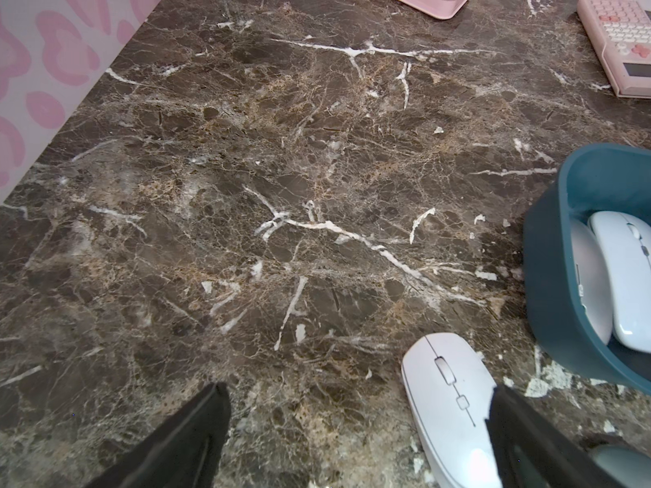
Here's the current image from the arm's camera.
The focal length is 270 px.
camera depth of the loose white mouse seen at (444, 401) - 170 mm
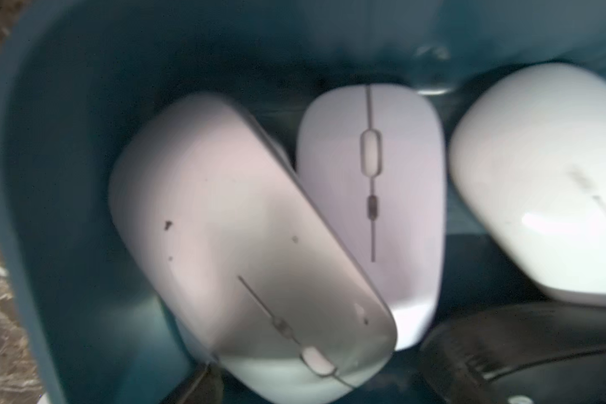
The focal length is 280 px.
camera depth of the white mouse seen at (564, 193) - 95 mm
